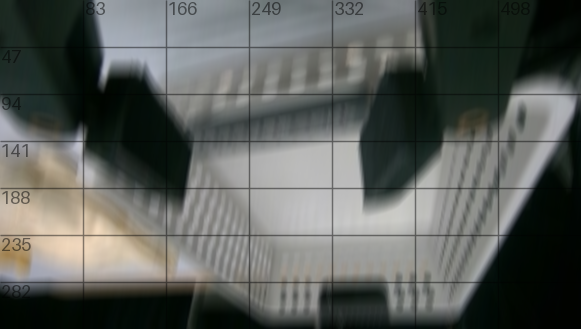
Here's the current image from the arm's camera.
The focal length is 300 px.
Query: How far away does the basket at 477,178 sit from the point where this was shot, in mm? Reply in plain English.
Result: It's 175 mm away.
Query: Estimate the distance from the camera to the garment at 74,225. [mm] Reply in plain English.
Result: Estimated at 279 mm.
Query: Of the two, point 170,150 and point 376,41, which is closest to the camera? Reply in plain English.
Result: Going with point 170,150.
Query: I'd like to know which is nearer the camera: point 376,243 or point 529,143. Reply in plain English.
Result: Point 529,143 is the nearer one.
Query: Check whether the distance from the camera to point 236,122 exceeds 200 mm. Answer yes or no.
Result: no
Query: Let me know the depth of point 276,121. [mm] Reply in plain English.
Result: It's about 111 mm away.
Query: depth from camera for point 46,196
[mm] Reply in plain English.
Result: Maybe 257 mm.
